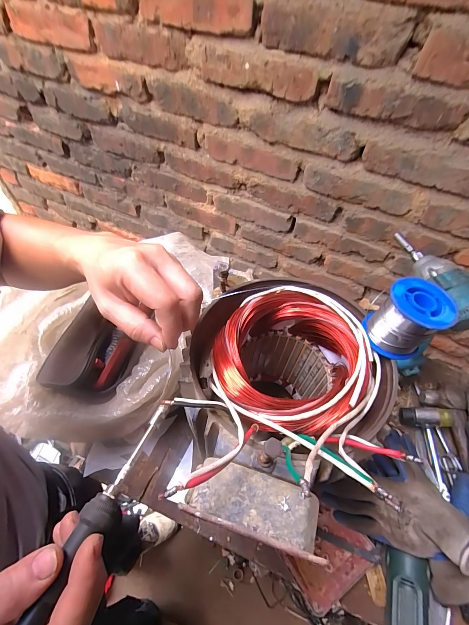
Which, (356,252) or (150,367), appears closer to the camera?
(150,367)

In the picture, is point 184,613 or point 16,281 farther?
point 184,613

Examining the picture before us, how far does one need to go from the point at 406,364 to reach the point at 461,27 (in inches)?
18.96

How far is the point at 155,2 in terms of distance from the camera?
0.590 m

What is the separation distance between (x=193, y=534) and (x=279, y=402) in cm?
110.7

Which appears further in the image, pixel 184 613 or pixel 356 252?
pixel 184 613

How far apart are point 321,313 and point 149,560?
1.179 metres

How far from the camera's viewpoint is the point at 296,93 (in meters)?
0.565

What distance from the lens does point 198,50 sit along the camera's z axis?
605 millimetres

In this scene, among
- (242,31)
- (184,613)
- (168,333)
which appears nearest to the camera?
(168,333)

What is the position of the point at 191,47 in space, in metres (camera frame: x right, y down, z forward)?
(-0.087, -0.516, 0.612)

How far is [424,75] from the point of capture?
0.470m

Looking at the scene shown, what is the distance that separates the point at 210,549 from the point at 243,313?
44.09 inches

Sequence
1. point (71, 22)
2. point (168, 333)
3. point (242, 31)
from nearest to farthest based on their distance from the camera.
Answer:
1. point (168, 333)
2. point (242, 31)
3. point (71, 22)

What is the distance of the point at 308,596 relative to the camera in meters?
0.357

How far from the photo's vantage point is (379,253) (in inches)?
27.70

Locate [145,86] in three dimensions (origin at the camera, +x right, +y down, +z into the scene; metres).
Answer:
(-0.205, -0.511, 0.699)

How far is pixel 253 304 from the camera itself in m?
0.341

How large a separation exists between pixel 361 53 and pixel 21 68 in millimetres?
876

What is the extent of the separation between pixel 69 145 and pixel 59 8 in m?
0.318

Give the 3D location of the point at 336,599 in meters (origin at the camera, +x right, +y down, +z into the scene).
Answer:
(0.139, 0.393, 0.359)

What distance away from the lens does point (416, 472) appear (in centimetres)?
41.6

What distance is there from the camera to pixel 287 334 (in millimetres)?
396
